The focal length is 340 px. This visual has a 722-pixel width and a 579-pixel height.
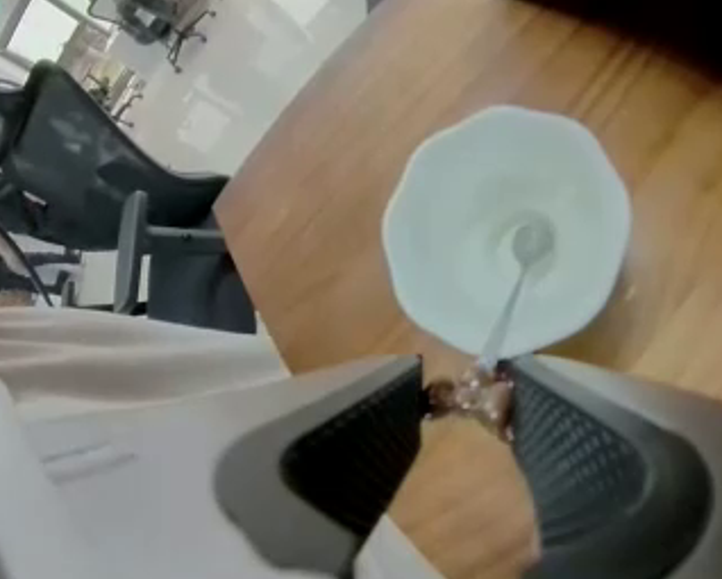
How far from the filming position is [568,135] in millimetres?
108

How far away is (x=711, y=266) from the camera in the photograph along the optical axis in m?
0.124

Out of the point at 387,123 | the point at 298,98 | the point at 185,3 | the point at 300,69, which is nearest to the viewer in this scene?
the point at 387,123

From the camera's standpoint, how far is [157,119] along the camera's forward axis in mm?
2898

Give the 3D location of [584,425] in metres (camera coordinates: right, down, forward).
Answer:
(0.051, 0.036, 0.072)

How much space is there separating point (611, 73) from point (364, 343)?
0.270 m

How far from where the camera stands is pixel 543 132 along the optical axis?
4.56 inches

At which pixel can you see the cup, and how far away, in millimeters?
[439, 239], 151 millimeters

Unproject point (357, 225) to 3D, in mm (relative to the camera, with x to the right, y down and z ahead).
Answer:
(-4, -51, 280)

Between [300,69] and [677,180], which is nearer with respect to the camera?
[677,180]

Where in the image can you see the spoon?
[532, 244]

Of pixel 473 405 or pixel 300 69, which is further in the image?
pixel 300 69

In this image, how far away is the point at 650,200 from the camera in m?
0.146

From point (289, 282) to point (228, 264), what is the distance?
2.068ft

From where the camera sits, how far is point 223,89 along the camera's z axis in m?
2.213

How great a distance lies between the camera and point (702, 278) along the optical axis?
128mm

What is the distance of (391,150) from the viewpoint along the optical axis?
268mm

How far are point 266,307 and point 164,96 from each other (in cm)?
365.1

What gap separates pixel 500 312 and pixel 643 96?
0.596 feet
